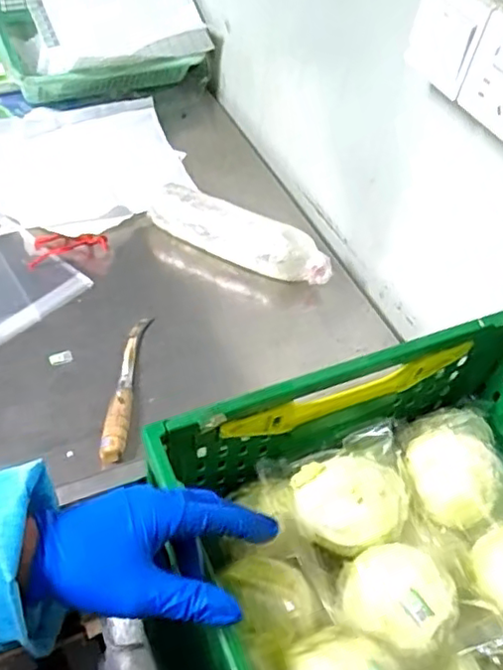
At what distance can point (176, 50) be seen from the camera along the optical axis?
3.323ft

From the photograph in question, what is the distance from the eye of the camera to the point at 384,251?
0.844 meters

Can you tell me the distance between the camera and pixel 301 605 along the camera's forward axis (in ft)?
1.562

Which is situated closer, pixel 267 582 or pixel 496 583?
pixel 267 582

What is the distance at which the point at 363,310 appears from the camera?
2.712 ft

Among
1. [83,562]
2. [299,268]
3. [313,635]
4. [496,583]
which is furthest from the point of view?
[299,268]

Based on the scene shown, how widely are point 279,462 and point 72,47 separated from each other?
3.281 feet

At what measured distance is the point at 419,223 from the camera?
0.810 meters

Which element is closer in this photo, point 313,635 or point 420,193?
point 313,635

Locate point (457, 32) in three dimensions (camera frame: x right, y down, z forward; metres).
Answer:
(0.189, -0.278, 0.570)

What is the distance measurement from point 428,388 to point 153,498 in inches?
15.29

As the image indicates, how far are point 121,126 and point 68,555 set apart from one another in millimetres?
819

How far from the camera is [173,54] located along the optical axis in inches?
39.73

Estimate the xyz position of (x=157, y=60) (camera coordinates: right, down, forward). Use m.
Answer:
(-0.153, -0.447, 1.000)

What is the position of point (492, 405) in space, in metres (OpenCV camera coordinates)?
(0.261, 0.076, 0.691)

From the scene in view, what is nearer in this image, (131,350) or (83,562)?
(83,562)

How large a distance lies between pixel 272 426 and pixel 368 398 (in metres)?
0.106

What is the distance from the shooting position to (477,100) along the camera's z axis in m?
0.571

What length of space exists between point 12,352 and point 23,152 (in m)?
0.394

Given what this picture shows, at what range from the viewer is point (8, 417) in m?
0.666

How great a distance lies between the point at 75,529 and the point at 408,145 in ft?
2.225

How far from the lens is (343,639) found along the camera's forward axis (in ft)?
1.495

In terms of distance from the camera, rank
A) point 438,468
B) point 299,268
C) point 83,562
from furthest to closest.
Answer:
point 299,268, point 438,468, point 83,562
